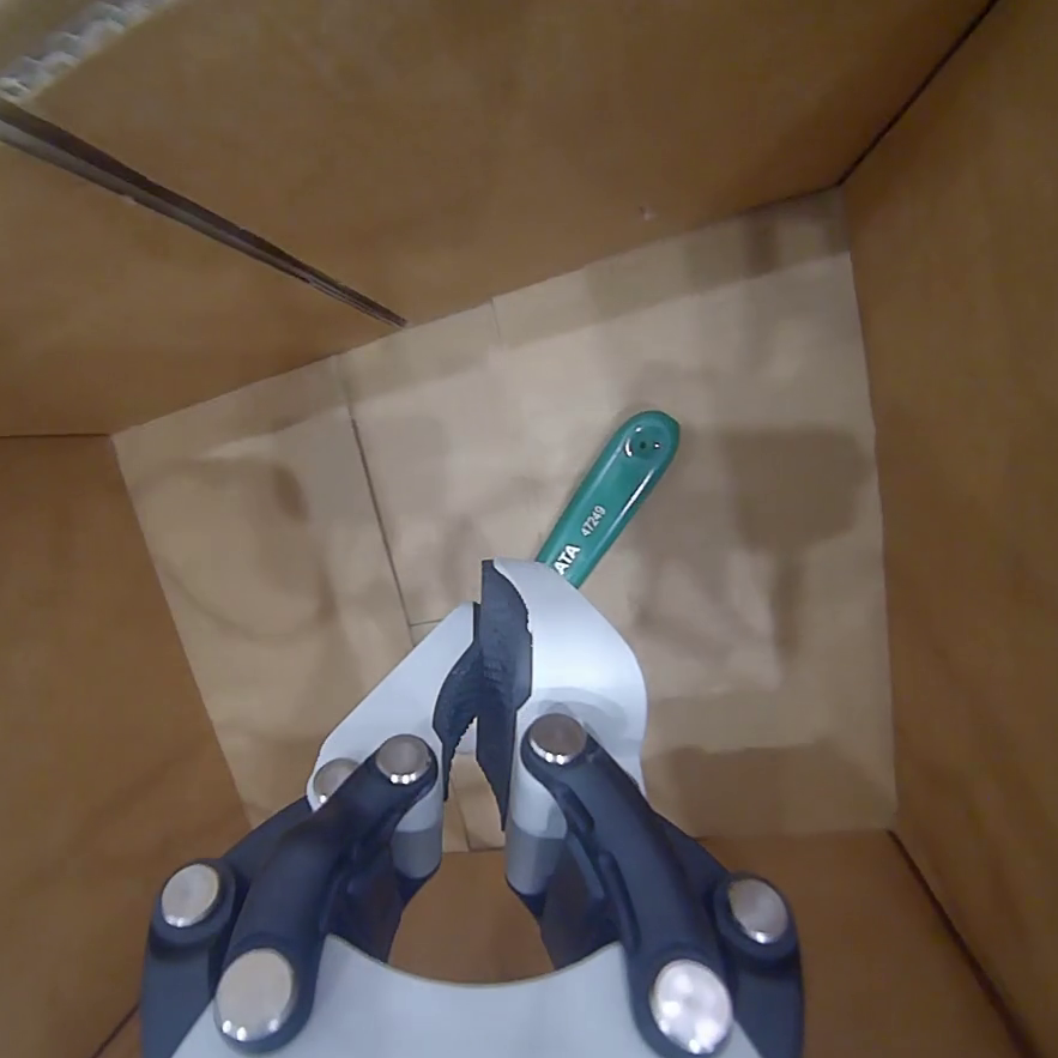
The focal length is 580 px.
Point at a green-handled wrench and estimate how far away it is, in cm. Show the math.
Location: (610, 491)
Edge pixels: (585, 475), (637, 512)
Apparent size = √((637 - 585)² + (512 - 475)²) = 64 px
Physical size ≈ 2.2 cm
Distance from the camera = focal length · physical size / apparent size = 580 · 2.2 / 64 = 19.9 cm
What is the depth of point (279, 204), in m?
0.106
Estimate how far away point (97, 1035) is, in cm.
19.6
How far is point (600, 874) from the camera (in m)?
0.074
